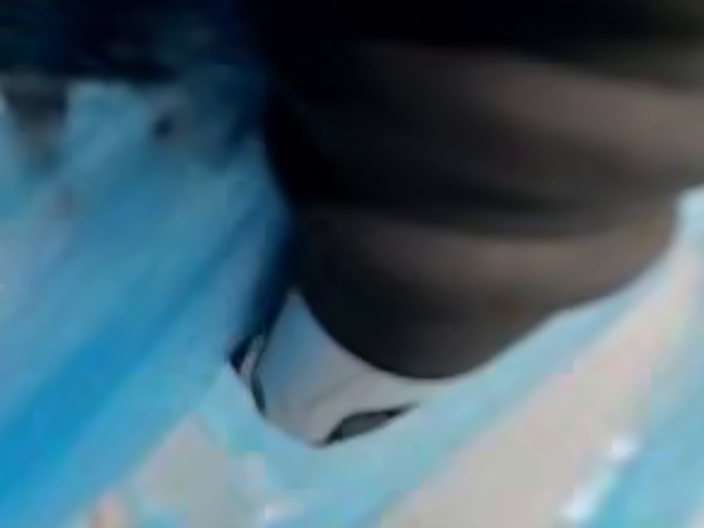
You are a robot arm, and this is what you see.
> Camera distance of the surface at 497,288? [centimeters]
6.7 cm
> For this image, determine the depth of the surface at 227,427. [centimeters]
9.9 cm
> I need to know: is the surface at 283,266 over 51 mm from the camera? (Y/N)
Y
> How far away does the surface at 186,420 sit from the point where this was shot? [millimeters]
96 mm
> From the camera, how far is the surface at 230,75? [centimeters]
7.9 cm
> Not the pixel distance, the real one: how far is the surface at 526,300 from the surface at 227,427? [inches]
1.9 in
